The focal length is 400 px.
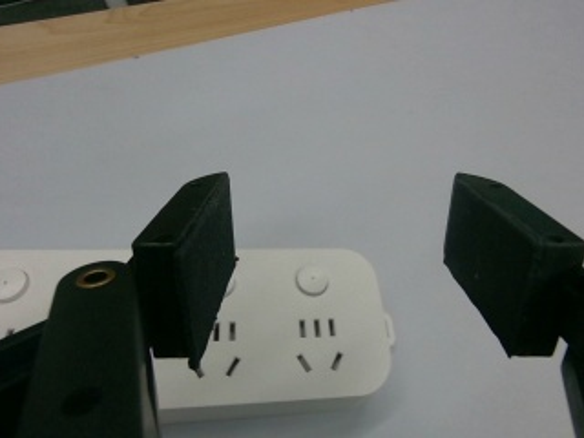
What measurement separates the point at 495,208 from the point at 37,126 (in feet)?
0.88

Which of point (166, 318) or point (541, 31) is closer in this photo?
point (166, 318)

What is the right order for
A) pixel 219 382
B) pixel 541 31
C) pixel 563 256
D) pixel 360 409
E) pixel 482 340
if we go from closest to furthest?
pixel 563 256, pixel 219 382, pixel 360 409, pixel 482 340, pixel 541 31

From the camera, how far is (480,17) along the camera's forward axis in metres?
0.39

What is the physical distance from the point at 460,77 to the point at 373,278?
23.6 centimetres

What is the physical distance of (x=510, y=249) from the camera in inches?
3.17

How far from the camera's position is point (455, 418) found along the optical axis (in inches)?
7.18

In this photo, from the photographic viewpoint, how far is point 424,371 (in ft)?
0.64

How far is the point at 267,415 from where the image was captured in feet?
0.56

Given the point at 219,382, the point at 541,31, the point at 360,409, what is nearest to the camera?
the point at 219,382

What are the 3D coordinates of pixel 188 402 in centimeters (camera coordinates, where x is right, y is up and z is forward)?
(-3.8, -6.8, 14.9)

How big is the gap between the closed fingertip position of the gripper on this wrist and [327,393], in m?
0.09

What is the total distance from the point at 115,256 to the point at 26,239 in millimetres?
69

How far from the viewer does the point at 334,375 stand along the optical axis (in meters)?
0.16

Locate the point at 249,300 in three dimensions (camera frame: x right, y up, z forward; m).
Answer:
(-0.018, -0.035, 0.172)

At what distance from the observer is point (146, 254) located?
76 millimetres

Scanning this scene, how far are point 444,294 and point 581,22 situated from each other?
401 millimetres

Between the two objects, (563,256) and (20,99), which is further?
(20,99)

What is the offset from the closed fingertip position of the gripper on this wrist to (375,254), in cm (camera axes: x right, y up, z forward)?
(3.7, -2.5, 12.0)

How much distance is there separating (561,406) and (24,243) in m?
0.28

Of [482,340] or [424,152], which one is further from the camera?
[424,152]

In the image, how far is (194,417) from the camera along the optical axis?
160mm

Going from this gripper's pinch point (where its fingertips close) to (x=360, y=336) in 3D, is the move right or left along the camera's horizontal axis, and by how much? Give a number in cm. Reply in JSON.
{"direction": "right", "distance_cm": 1.9}

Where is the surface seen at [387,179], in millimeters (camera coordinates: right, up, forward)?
(64, 26, 259)

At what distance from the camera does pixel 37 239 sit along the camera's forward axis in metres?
0.21

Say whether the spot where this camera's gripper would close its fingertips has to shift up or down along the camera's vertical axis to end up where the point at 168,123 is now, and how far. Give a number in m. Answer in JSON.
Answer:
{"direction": "up", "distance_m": 0.058}

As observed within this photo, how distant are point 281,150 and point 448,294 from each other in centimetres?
13.6
